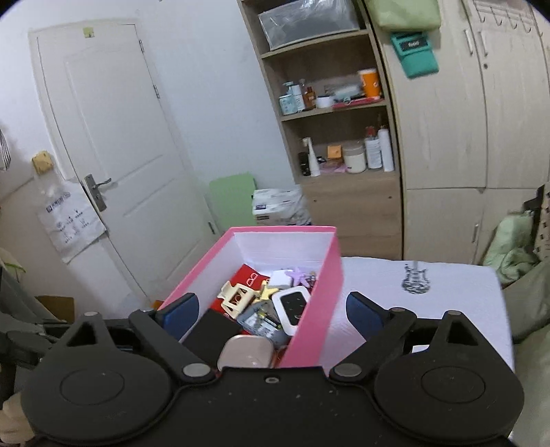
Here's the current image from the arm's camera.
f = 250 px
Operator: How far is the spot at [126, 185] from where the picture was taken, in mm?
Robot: 1253 mm
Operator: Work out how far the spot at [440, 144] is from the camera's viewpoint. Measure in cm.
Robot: 77.7 cm
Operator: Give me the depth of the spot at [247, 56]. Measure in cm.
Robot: 114.5 cm
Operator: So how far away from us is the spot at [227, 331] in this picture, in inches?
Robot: 14.6 in
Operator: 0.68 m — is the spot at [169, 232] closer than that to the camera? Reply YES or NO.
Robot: NO
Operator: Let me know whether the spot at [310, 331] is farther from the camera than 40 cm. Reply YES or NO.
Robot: NO
